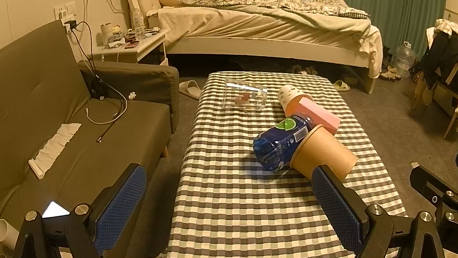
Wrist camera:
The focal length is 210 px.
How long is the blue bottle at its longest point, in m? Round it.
That's around 0.12m.

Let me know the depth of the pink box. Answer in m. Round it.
Depth: 0.38m.

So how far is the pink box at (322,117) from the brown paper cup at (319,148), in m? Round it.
0.12m or so.

